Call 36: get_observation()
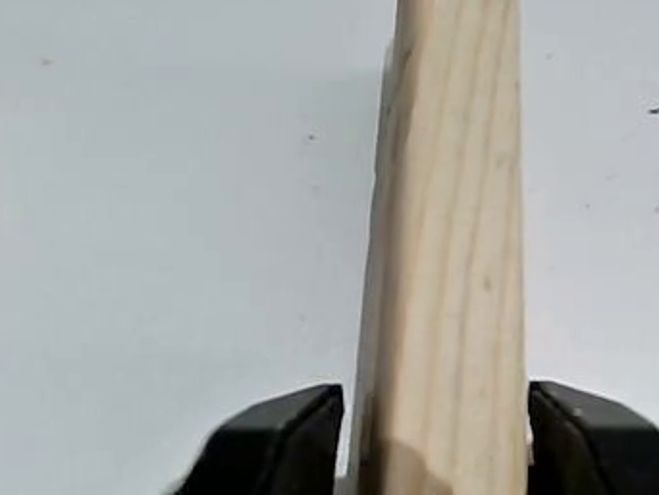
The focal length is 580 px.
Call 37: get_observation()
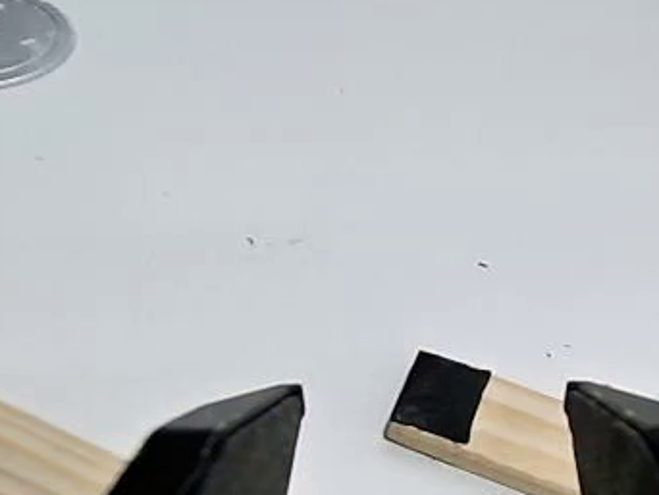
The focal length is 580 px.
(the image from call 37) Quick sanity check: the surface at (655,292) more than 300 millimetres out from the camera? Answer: No
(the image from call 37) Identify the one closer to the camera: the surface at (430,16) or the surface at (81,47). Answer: The surface at (81,47)
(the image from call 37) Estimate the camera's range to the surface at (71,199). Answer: 193 millimetres
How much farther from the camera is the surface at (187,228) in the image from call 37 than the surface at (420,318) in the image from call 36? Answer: 100 millimetres
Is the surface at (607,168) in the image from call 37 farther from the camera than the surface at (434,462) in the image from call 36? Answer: Yes
